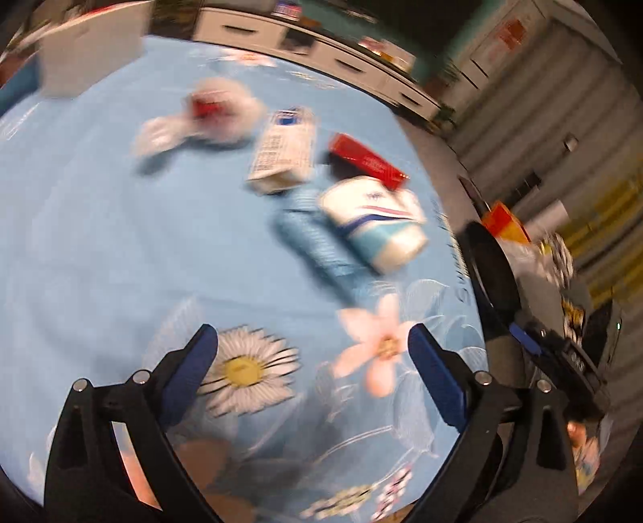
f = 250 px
tabletop pixel: column 101, row 241
camera distance the point at column 343, row 48 minus the point at column 180, row 122: 108.7 centimeters.
the point at column 455, row 185 camera distance: 163.2 centimeters.
